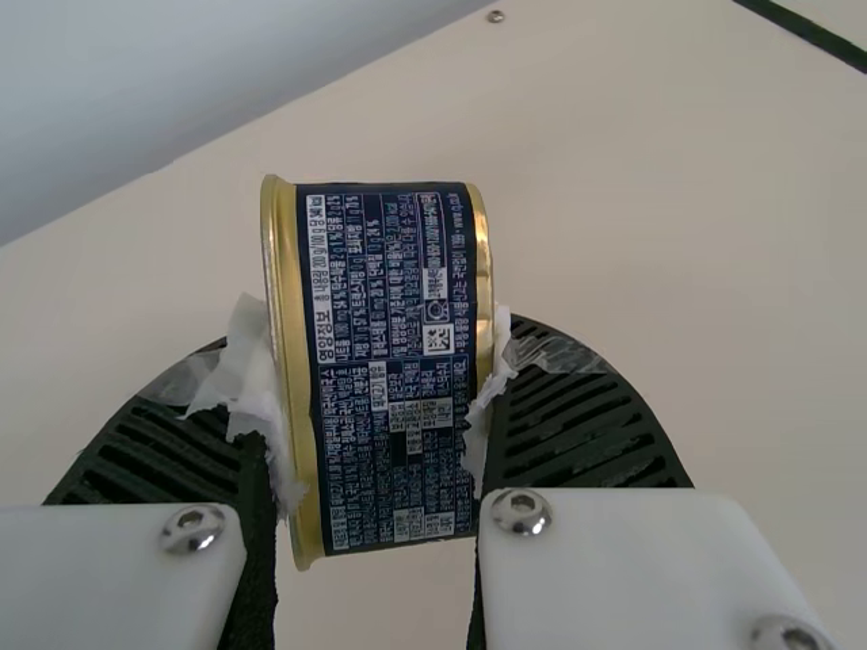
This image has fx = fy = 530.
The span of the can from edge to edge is 44 millimetres.
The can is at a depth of 107 millimetres.
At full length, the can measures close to 79 millimetres.
